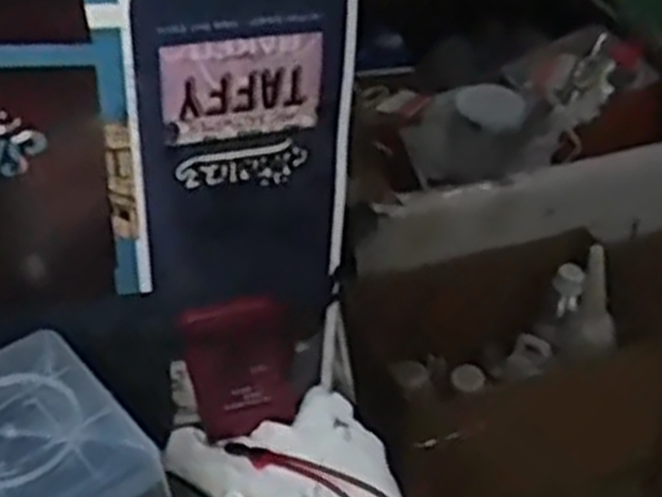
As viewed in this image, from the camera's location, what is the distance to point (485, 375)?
154.5 centimetres

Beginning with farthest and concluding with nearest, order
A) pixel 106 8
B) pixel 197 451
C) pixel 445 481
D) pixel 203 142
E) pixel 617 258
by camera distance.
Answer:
pixel 617 258
pixel 445 481
pixel 197 451
pixel 203 142
pixel 106 8

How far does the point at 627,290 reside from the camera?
4.817 ft

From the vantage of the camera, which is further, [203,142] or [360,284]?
[360,284]

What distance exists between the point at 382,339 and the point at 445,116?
1.231ft

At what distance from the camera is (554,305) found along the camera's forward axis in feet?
5.152

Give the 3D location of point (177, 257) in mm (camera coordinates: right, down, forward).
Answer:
(-111, 6, 708)

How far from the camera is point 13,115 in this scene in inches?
24.02

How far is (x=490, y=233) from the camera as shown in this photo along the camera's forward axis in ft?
5.062

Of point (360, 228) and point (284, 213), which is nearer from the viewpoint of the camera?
point (284, 213)

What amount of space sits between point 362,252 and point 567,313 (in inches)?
13.82

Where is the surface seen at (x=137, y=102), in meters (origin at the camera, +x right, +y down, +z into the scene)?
(-0.122, -0.092, 0.620)

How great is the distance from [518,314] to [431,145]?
12.53 inches

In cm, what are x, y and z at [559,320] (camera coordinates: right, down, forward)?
(37.1, 11.8, 155.4)

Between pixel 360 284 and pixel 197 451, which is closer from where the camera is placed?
pixel 197 451

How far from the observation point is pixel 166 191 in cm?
67.0

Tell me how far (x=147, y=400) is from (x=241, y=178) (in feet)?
0.761

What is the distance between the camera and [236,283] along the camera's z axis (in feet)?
2.421

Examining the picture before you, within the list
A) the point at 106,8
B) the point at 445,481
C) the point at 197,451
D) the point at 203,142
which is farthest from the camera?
the point at 445,481

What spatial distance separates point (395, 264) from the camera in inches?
60.02

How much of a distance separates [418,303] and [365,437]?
0.718 m

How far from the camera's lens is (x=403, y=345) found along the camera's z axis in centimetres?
156.4

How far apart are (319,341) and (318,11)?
0.957ft
